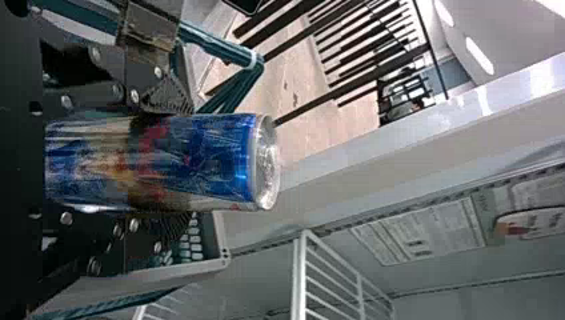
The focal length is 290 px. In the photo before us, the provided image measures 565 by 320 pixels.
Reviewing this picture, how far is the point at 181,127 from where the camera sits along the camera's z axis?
150mm

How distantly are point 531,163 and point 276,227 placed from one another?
0.907 ft

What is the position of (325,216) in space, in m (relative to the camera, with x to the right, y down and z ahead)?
(0.047, 0.070, 0.350)

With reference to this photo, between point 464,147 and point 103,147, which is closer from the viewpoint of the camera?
point 103,147

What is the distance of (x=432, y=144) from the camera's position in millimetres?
258

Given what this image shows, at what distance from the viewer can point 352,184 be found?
304mm

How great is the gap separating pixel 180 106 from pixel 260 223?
23.0 centimetres

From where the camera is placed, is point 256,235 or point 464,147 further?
point 256,235

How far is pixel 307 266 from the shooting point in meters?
0.354

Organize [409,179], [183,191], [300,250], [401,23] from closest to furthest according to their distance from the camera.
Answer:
[183,191], [409,179], [300,250], [401,23]

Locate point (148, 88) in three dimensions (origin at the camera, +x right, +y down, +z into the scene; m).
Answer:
(-0.071, -0.036, 0.148)

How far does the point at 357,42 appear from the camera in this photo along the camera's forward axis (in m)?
3.187

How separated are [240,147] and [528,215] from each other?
0.346m

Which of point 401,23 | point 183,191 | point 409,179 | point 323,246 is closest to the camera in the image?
point 183,191

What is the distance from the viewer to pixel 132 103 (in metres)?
0.138

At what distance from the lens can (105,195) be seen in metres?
0.147

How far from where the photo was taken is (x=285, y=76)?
202.8 cm

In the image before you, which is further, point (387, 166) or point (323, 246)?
point (323, 246)

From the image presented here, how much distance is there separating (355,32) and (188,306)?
10.881 ft

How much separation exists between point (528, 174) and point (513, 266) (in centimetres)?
22.9

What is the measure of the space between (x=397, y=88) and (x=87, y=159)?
413.4cm

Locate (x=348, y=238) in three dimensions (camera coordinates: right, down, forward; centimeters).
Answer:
(8.2, 10.6, 38.6)

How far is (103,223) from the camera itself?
0.120 metres
